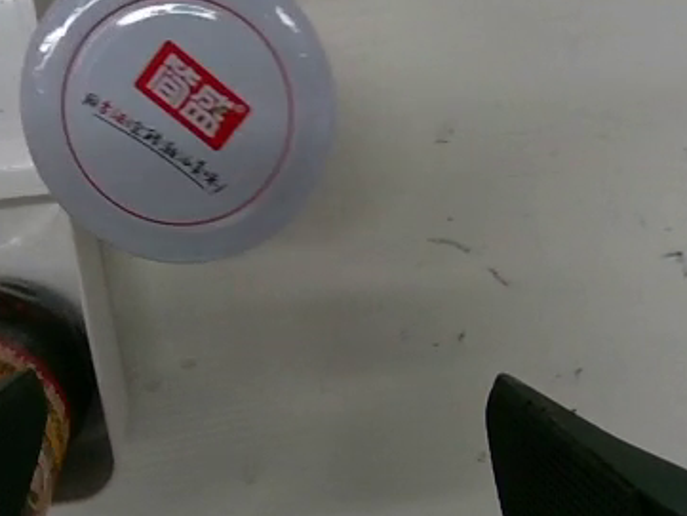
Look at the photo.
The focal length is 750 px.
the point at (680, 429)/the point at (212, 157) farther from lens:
point at (680, 429)
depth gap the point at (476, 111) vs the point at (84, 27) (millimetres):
114
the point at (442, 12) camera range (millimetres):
238
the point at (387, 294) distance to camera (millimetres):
268
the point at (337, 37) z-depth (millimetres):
236
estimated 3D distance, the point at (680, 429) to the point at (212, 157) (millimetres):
246
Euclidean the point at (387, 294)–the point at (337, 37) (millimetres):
89
